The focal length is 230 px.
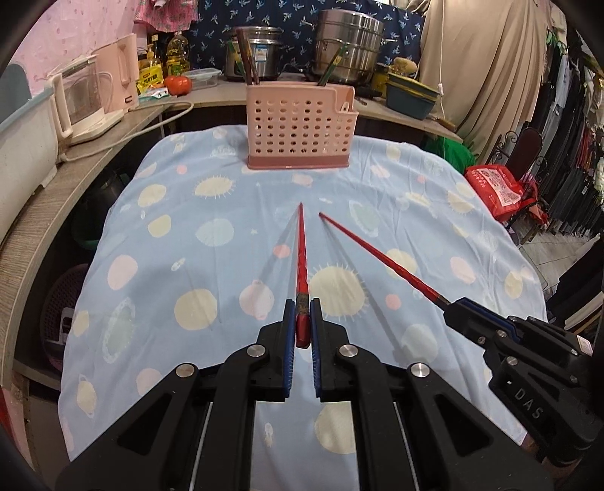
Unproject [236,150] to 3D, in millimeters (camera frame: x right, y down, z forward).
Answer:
(-129, -185, 414)

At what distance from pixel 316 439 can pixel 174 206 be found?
1.068 ft

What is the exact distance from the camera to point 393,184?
0.394m

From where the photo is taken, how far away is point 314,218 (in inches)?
12.16

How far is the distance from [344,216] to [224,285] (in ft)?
0.599

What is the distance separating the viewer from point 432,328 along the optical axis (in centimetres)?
21.8

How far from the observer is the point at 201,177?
34.5cm

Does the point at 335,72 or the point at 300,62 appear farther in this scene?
the point at 300,62

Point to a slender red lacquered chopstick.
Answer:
(302, 264)

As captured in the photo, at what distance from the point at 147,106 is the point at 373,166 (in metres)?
0.621

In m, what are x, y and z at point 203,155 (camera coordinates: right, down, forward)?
(-0.187, -0.169, 0.388)

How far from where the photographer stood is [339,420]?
0.497 feet

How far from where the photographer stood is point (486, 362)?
0.093 m

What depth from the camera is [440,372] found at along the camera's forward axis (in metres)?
0.183

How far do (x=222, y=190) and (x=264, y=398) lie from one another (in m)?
0.315

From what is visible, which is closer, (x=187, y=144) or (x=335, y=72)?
(x=187, y=144)

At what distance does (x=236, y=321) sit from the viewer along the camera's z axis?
20.7cm

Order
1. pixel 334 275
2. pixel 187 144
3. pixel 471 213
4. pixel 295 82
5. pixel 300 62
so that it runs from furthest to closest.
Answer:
1. pixel 300 62
2. pixel 187 144
3. pixel 471 213
4. pixel 295 82
5. pixel 334 275
